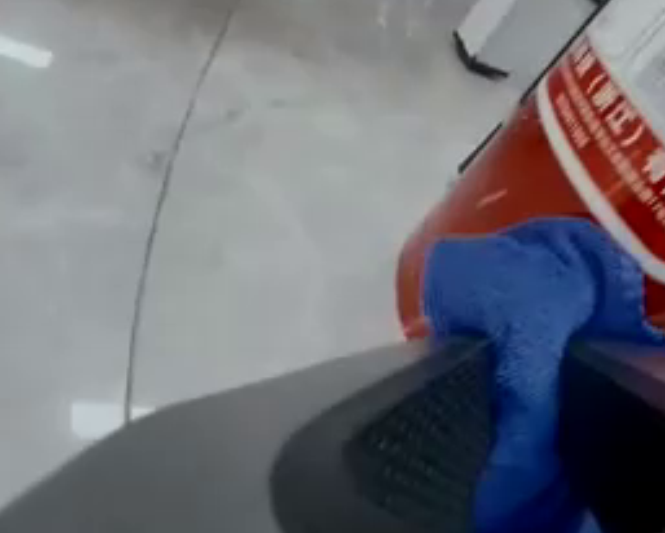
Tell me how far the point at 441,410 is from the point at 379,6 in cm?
35.6

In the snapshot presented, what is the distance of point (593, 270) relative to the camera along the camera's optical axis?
0.287 feet

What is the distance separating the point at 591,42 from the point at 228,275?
159 millimetres

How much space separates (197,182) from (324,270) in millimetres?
68

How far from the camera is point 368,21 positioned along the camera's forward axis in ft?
0.983

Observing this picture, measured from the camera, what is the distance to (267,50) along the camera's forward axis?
0.242 metres

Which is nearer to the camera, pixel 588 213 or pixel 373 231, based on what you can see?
pixel 588 213

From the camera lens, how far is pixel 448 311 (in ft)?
0.343

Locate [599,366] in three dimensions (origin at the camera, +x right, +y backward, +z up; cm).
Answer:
(5.5, -7.5, -2.6)

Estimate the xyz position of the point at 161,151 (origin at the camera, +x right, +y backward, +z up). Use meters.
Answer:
(-0.080, -0.187, 0.047)

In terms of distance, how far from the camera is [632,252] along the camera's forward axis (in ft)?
0.262

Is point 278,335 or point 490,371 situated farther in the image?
point 278,335

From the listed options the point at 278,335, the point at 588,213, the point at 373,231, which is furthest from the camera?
the point at 373,231

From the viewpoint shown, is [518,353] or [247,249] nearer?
[518,353]

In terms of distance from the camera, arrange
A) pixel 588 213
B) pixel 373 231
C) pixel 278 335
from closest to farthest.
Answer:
pixel 588 213
pixel 278 335
pixel 373 231

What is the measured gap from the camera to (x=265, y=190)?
0.196 metres

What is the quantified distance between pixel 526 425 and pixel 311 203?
141 millimetres

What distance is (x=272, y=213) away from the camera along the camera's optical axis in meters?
0.192

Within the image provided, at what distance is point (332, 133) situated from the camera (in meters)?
0.227

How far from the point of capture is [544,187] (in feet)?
0.334

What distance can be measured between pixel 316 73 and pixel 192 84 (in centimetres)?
8.0

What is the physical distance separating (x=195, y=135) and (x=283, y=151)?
0.044 m

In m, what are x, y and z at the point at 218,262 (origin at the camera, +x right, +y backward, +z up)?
(-0.046, -0.174, 0.001)
